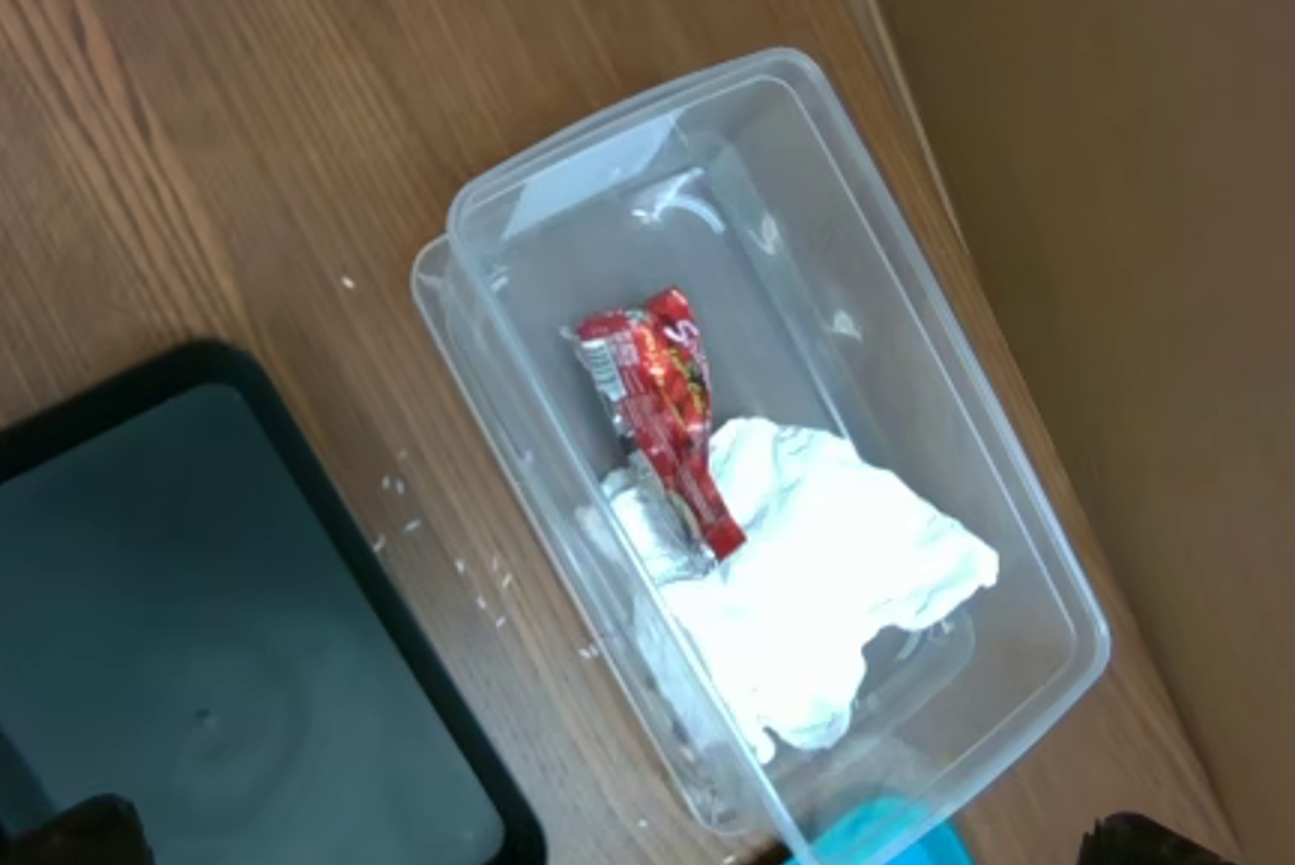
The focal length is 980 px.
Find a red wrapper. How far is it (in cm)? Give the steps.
Position in the image: (638, 345)
Edges: (628, 310), (706, 543)
Apparent size = sqrt((706 - 628)^2 + (543 - 310)^2) = 246 px
Actual size: about 11.9 cm
Distance from the camera = focal length * actual size / apparent size = 980 * 11.9 / 246 = 47.4 cm
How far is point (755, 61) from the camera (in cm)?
41.2
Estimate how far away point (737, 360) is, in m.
0.508
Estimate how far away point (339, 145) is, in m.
0.453
